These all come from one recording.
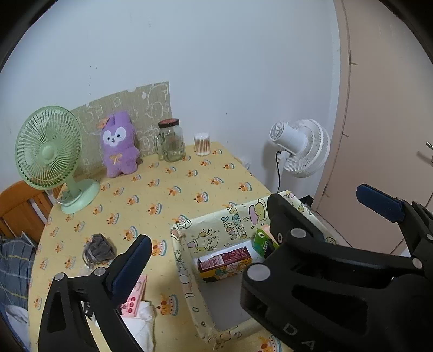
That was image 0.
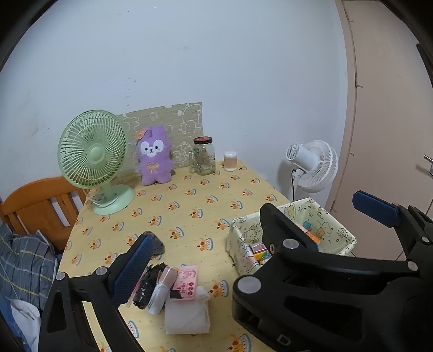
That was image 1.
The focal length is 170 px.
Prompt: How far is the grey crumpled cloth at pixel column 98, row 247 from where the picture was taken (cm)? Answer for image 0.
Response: 24.1 cm.

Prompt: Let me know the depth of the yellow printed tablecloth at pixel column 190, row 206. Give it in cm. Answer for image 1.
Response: 48.7 cm.

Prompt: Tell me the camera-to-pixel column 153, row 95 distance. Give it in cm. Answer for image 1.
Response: 54.1 cm.

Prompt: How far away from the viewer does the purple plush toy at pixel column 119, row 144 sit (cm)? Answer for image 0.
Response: 46.5 cm.

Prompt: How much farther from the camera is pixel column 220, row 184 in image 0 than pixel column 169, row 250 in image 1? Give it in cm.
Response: 9.9 cm.

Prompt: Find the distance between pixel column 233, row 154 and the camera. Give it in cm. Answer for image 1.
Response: 65.7 cm.

